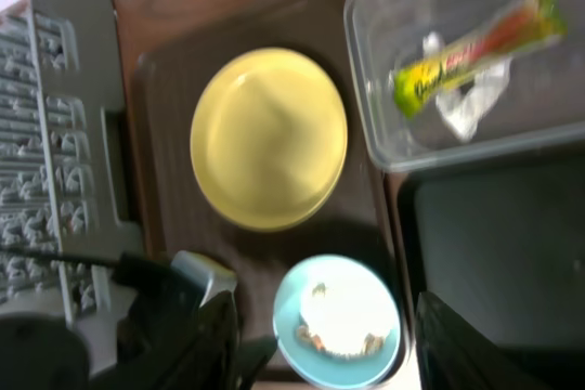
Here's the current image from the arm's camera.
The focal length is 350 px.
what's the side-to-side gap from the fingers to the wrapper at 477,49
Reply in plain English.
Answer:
11.5 cm to the right to line up with the wrapper at 477,49.
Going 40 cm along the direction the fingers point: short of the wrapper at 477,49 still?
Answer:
No
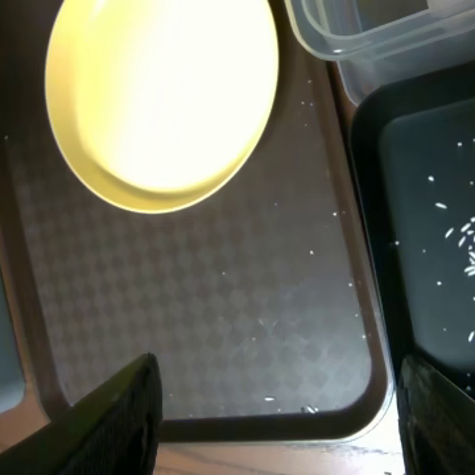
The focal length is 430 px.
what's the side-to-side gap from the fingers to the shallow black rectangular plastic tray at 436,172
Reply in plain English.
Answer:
9.1 cm to the right to line up with the shallow black rectangular plastic tray at 436,172.
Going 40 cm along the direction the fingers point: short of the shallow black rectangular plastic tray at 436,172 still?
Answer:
No
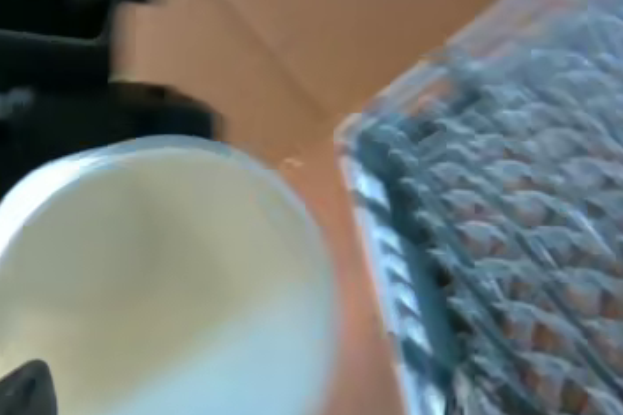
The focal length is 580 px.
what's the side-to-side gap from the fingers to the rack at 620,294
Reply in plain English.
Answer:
28.1 cm to the right to line up with the rack at 620,294.
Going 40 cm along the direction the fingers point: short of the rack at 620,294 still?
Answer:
No
